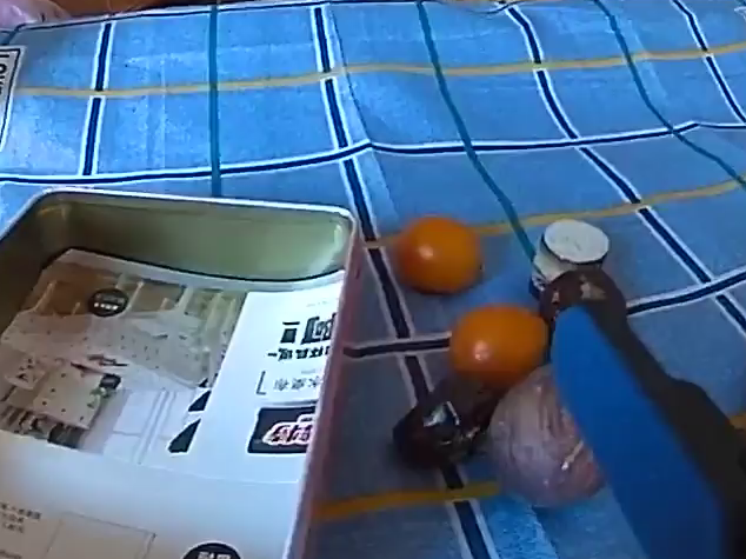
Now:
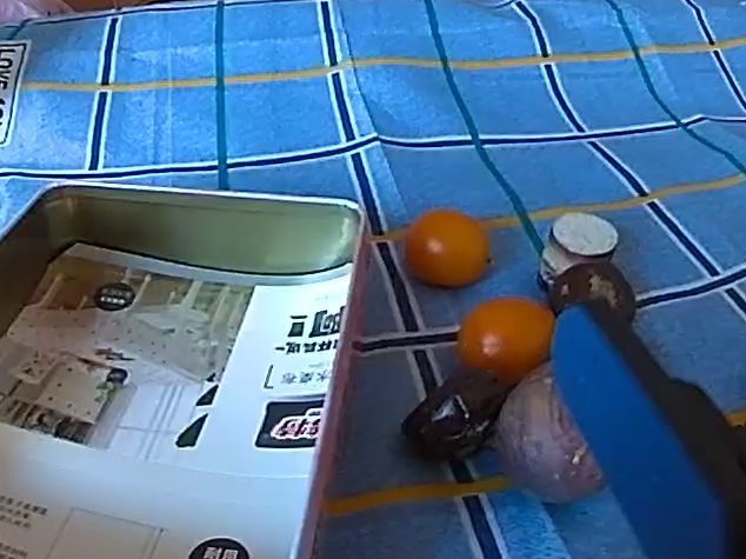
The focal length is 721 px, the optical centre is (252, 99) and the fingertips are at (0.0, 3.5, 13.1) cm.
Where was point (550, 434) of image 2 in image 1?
[540, 440]
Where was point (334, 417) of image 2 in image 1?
[326, 422]
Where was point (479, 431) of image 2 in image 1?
[470, 437]
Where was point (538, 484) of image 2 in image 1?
[528, 489]
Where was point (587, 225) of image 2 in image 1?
[578, 232]
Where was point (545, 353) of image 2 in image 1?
[539, 358]
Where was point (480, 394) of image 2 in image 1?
[471, 401]
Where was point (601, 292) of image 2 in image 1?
[593, 298]
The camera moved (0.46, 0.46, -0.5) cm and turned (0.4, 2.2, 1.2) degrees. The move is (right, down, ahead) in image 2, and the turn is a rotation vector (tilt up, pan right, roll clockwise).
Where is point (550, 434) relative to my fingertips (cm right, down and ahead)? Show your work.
Match in image 1: (540, 440)
Lens distortion: too large to triangulate
Depth ≈ 18.3 cm
Right of the camera ≈ 8.8 cm
Down from the camera ≈ 9.9 cm
From the fingertips = (right, down, depth) - fingertips = (8.8, 9.9, 18.3) - (0.0, 3.5, 13.1) = (8.8, 6.4, 5.2) cm
Would the fingertips close on that exact spot? no
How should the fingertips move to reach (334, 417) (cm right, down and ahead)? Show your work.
Match in image 1: (326, 422)
Lens distortion: too large to triangulate
Depth ≈ 20.6 cm
Right of the camera ≈ 2.6 cm
Down from the camera ≈ 9.8 cm
From the fingertips = (right, down, depth) - fingertips = (2.6, 9.8, 20.6) - (0.0, 3.5, 13.1) = (2.6, 6.3, 7.5) cm
Would the fingertips close on that exact spot? no
